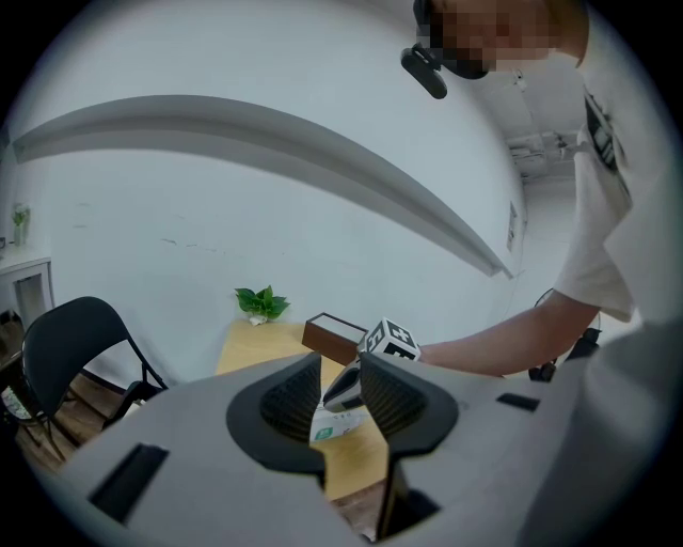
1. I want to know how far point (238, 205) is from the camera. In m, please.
Its depth is about 0.531 m.
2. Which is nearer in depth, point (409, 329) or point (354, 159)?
Closer: point (354, 159)
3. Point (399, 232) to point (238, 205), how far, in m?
About 0.786 m.
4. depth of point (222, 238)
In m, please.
Roughly 0.531 m from the viewpoint.
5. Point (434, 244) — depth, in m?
Roughly 0.991 m from the viewpoint.
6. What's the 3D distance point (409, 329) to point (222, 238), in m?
The distance is about 1.183 m.
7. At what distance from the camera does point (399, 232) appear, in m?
It's 0.849 m away.
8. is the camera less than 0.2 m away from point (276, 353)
no
